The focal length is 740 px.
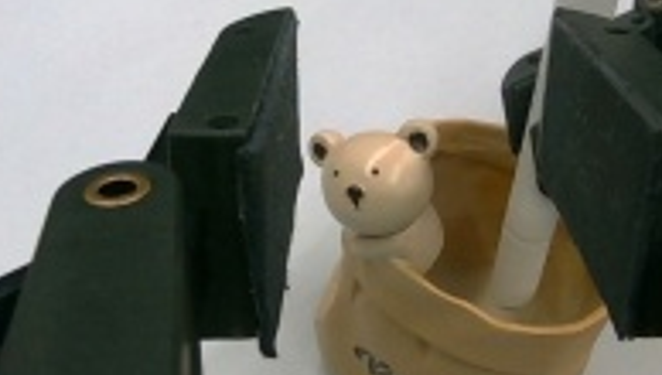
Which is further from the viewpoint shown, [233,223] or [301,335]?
[301,335]

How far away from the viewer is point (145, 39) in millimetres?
368

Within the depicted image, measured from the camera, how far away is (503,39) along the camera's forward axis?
0.375m

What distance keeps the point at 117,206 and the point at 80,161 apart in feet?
0.831

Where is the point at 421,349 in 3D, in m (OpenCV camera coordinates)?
(0.024, 0.042, 0.197)

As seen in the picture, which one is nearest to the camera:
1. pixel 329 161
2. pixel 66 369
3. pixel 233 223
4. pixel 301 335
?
pixel 66 369

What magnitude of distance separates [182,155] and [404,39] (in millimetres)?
307

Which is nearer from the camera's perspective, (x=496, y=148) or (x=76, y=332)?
(x=76, y=332)

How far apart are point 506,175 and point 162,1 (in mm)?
236

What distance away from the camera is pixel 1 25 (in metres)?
0.373

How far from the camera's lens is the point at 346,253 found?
0.207 m

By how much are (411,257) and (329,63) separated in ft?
0.624

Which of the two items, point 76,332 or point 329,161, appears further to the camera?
point 329,161

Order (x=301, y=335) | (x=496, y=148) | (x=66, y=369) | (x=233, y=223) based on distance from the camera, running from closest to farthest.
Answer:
(x=66, y=369)
(x=233, y=223)
(x=496, y=148)
(x=301, y=335)

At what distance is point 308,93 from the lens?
345mm

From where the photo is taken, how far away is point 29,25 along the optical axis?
0.374m

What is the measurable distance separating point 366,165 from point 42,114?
0.207m

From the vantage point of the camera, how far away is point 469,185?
23.6cm

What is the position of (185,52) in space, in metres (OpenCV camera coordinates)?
(-0.071, -0.067, 0.363)

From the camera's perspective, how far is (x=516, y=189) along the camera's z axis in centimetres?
19.6

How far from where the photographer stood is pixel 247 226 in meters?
0.084

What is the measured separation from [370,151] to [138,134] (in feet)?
0.570

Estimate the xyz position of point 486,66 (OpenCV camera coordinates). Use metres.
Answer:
(0.077, -0.060, 0.361)
